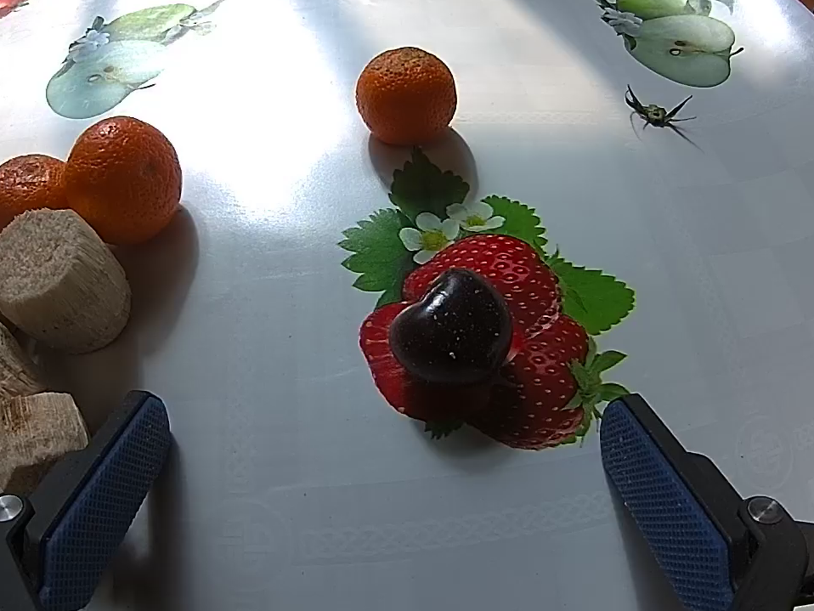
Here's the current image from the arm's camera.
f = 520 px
Prompt: Sweeping your gaze up the frame from its lower edge, which would you notice first, the lone tangerine at pixel (407,95) or the dark cherry at pixel (452,327)?
Response: the dark cherry

Prompt: After mirroring the image top-to-bottom, which would appear higher, the lone tangerine at pixel (407,95) or the dark cherry at pixel (452,327)?
Response: the dark cherry

